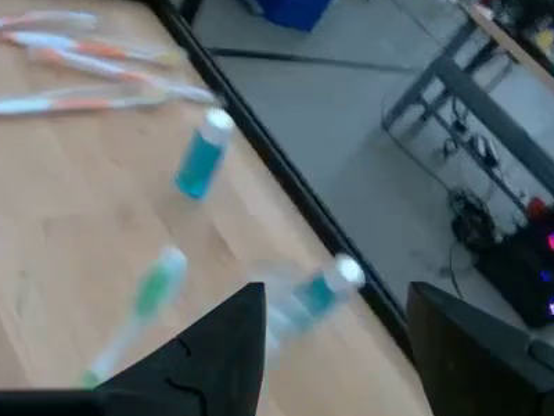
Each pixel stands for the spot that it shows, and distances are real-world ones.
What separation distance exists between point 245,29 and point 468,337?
9.036ft

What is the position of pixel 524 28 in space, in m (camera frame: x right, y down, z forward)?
(1.277, -0.926, 2.277)

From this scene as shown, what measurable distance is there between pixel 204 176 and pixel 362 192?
6.084 feet

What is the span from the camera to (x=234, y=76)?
2236mm

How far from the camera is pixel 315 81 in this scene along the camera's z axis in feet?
8.76

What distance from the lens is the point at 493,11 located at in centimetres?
232.6

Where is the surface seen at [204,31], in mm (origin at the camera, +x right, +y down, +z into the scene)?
(-374, -912, 2356)

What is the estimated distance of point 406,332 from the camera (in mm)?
432

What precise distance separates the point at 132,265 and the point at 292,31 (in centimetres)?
287.9

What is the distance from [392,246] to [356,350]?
5.616 feet

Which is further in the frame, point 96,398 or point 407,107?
point 407,107

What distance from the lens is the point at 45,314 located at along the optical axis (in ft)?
0.96

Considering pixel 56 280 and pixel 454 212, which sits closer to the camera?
pixel 56 280

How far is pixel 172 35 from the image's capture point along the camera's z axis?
57.7 centimetres

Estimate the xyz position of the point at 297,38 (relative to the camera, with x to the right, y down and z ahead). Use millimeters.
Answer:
(132, -1095, 2920)

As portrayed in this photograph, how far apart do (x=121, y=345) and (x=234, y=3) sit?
9.171 ft

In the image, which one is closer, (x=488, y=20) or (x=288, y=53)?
(x=488, y=20)

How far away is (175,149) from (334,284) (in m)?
0.22

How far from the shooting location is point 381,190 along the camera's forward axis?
7.559 feet

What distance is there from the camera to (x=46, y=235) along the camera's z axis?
1.077ft

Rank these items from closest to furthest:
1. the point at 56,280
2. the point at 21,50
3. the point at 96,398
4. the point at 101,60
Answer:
the point at 96,398 → the point at 56,280 → the point at 21,50 → the point at 101,60

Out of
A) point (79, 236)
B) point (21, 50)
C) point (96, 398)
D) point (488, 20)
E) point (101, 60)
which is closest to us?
point (96, 398)

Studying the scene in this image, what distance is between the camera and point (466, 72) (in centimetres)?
254.6
